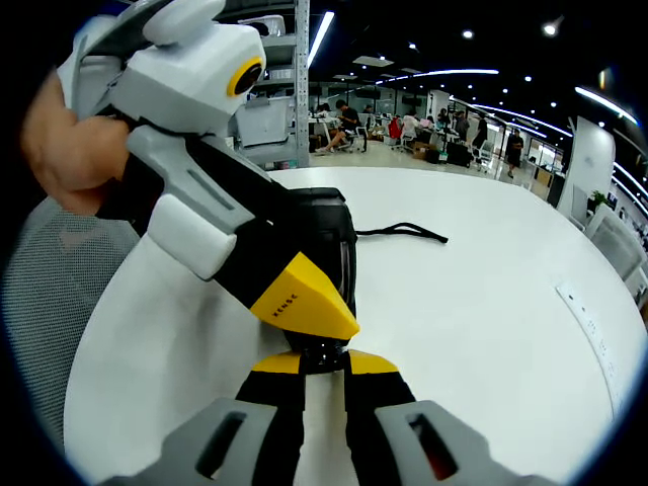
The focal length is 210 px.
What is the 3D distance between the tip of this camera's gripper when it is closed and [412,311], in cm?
6.9

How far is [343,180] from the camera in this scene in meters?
0.389

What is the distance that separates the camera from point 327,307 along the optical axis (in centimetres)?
8.7

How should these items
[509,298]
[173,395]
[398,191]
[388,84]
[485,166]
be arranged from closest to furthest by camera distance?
[173,395], [509,298], [398,191], [485,166], [388,84]

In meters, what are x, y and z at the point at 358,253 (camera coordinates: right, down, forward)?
(0.031, 0.004, 0.213)

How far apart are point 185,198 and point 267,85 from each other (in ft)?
7.411

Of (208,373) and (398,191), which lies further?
(398,191)

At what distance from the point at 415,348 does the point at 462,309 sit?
6.2 centimetres

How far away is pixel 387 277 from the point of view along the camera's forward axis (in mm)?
184

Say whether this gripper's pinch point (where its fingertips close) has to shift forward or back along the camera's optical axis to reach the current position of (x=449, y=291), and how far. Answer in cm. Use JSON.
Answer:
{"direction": "forward", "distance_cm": 4.4}

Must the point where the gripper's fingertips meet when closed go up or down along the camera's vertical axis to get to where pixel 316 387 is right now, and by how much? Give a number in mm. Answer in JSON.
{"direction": "down", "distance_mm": 19}

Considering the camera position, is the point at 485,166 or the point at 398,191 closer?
the point at 398,191

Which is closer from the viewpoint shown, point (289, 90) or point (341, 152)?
point (289, 90)

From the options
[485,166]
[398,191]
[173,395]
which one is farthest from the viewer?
[485,166]

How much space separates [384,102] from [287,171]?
609.2cm

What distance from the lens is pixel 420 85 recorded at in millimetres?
4340

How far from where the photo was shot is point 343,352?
0.112 meters

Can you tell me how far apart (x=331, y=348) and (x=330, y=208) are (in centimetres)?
7.8

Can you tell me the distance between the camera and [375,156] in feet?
12.661

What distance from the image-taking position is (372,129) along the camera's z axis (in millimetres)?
4807

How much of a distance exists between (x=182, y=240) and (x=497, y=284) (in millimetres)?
257

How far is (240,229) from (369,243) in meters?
0.170

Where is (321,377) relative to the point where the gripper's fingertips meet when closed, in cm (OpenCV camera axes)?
(-0.8, 1.4, -1.3)

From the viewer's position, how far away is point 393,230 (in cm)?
24.0

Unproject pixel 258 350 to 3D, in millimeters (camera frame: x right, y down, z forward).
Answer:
(-46, 67, 127)

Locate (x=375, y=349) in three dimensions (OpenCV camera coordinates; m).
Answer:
(0.031, 0.066, 0.129)

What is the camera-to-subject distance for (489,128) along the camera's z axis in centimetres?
379.3
